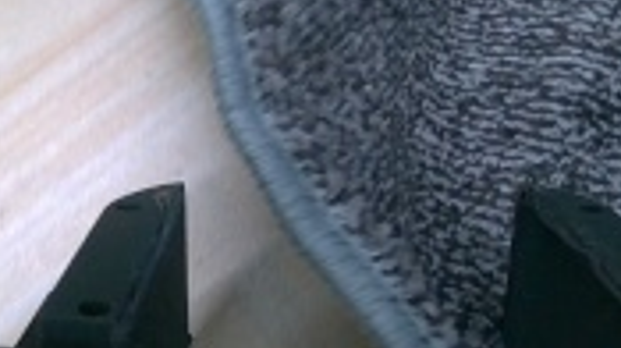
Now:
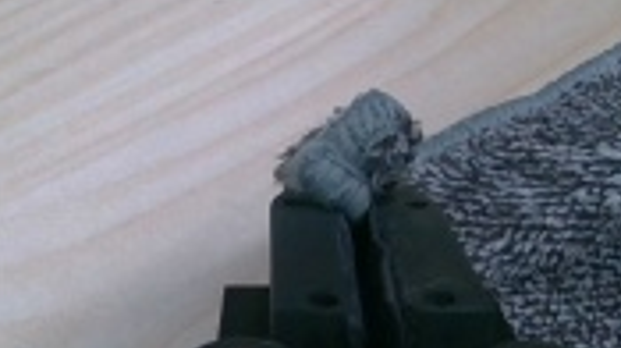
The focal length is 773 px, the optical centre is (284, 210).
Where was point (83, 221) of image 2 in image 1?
out of view
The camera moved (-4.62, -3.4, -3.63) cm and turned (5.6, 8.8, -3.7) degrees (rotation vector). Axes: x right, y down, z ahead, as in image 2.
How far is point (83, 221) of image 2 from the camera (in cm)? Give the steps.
Match in image 1: out of view, so can't triangulate
Estimated depth ≈ 16.7 cm
